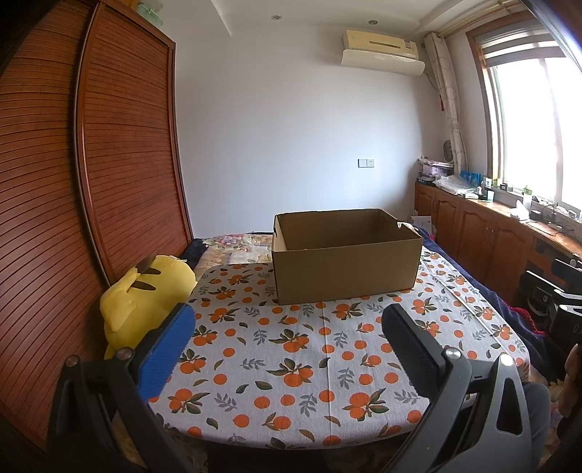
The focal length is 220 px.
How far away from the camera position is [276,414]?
0.22m

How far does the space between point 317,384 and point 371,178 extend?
2199 mm

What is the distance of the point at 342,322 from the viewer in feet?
1.25

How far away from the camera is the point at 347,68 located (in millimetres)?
1685

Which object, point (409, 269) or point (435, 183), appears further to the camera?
point (435, 183)

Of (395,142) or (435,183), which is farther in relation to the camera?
(395,142)

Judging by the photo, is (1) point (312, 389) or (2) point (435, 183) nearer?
(1) point (312, 389)

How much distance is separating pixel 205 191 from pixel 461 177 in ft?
8.50

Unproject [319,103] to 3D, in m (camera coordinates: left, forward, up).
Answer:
(-0.290, 1.852, 1.324)

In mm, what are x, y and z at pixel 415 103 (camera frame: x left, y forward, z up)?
(-1353, 1787, 1477)

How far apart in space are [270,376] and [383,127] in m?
2.34

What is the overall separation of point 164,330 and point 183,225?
1293 millimetres

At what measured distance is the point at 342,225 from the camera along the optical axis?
0.62 m

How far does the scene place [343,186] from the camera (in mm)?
2172

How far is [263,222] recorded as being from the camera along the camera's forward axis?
2.32 metres

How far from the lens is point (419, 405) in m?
0.20

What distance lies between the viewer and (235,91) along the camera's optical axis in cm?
179.0
